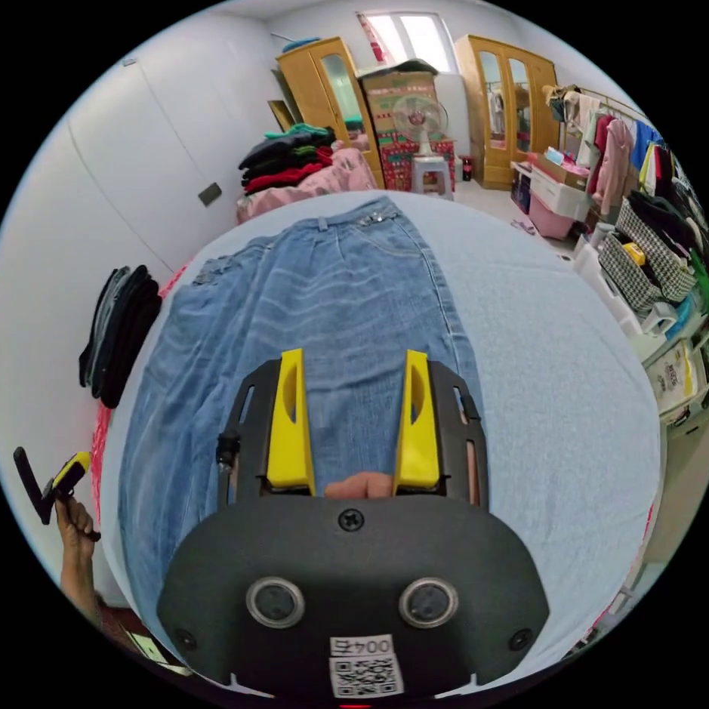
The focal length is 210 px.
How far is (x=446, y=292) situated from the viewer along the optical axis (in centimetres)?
20.0

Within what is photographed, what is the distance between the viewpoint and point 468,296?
20.2cm

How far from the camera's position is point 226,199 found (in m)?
0.952

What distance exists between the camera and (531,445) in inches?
4.77

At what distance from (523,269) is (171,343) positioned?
23.08 inches

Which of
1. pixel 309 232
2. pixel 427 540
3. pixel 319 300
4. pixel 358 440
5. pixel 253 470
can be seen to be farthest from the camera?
pixel 309 232

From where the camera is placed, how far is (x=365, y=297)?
22.8 centimetres

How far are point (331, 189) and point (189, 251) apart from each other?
0.831 meters

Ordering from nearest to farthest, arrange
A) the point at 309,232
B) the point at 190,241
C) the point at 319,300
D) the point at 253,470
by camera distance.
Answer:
the point at 253,470 < the point at 319,300 < the point at 309,232 < the point at 190,241

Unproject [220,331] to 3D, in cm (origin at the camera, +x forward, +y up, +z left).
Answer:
(26.9, 3.6, 19.6)

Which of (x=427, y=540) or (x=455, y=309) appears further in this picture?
(x=455, y=309)

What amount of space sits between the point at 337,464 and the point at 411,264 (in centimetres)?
22.8

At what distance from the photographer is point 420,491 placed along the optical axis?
0.191 feet

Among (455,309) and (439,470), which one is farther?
(455,309)

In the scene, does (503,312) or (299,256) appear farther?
(299,256)

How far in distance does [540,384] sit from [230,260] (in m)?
0.553

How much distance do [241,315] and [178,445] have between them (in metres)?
0.200

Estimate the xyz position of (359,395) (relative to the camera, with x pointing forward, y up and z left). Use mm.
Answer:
(173, -34, -4)

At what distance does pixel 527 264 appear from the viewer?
0.205 m

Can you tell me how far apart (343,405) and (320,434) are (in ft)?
0.101

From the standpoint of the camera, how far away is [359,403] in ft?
0.556

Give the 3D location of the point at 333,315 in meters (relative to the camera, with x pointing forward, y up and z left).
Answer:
(0.226, 0.043, 0.023)

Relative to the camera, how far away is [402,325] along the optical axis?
0.644ft
